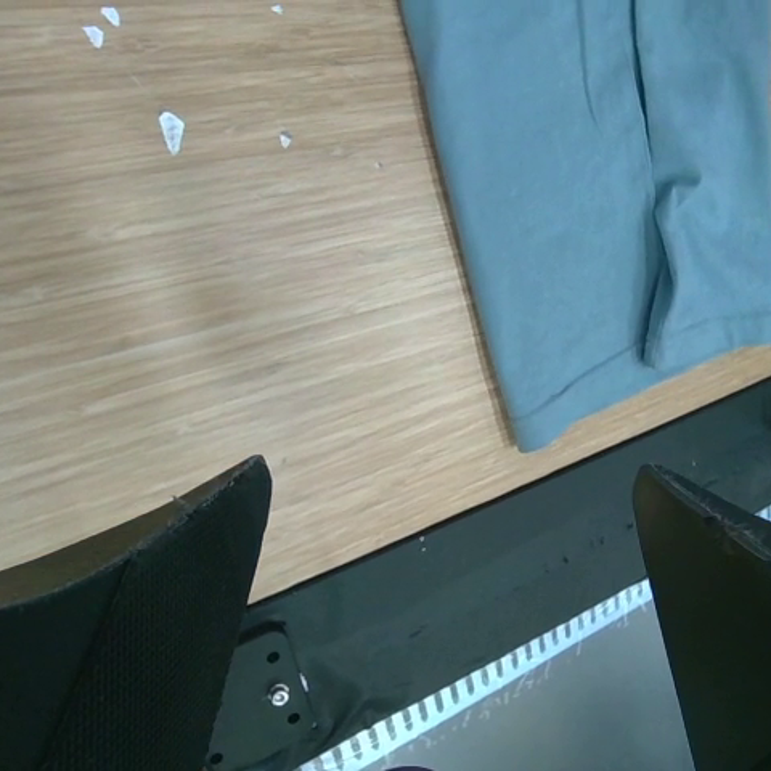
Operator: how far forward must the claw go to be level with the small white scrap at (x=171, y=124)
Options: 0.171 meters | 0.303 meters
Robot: 0.171 meters
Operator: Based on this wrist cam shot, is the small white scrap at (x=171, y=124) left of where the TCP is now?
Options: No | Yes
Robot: Yes
